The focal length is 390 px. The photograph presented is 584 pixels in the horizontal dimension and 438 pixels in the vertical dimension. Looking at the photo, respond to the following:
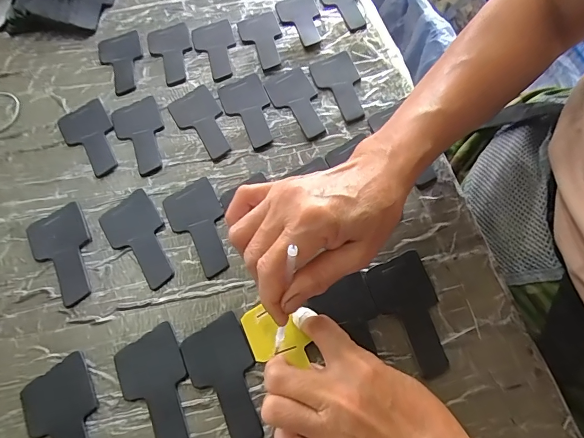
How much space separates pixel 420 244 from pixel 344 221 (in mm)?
127

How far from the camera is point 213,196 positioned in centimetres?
34.7

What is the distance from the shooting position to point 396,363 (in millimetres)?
281

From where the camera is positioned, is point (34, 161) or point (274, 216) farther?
point (34, 161)

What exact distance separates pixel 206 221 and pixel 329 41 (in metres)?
0.25

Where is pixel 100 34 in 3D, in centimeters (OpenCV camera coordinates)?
(-21.7, -20.8, 43.7)

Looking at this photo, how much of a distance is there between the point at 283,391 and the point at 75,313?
18.4 centimetres

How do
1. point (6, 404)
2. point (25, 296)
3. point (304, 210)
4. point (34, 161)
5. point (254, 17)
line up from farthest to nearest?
point (254, 17) > point (34, 161) > point (25, 296) > point (6, 404) > point (304, 210)

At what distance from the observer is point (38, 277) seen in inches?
12.48

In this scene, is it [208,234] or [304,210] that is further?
[208,234]

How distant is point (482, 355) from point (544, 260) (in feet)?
0.30

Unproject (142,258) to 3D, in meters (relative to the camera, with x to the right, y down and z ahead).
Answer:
(-0.126, 0.033, 0.324)

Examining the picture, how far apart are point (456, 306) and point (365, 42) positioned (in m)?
0.30

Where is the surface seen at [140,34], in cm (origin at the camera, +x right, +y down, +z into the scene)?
(-17.2, -21.0, 43.9)

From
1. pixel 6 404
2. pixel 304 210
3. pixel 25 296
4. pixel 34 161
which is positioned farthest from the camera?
pixel 34 161

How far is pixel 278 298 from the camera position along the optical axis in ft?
0.76

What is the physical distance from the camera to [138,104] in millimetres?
394

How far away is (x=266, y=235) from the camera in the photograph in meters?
0.23

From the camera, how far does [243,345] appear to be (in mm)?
290

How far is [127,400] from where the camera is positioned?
0.904 ft

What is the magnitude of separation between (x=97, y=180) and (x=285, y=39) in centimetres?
24.7

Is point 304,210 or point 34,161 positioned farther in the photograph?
point 34,161

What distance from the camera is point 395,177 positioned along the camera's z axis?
246 millimetres
